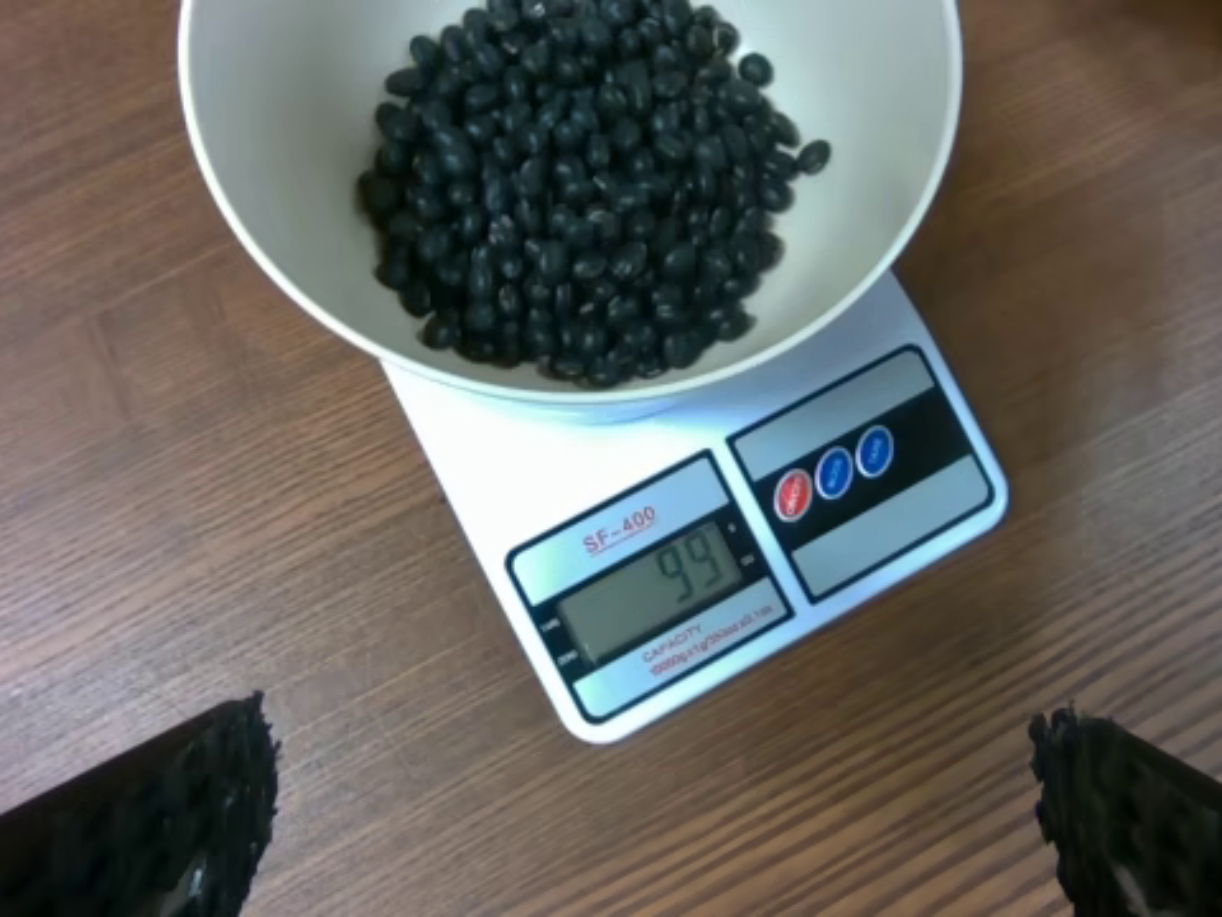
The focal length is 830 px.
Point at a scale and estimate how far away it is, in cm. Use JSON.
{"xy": [688, 531], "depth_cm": 24.3}
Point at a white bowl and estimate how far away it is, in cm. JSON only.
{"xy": [286, 62], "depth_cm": 20.2}
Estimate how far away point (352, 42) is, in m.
0.225
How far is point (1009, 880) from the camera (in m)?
0.251
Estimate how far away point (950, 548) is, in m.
0.252
